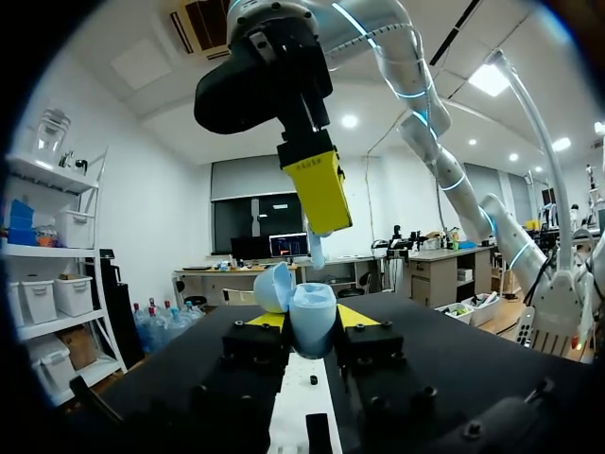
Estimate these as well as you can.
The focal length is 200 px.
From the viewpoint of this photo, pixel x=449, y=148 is 2.74 m away.
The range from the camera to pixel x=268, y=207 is 3.16 m.
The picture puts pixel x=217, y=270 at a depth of 2.20 m.
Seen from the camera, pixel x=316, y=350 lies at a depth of 0.09 m.
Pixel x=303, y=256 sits 2.72 m from the camera.
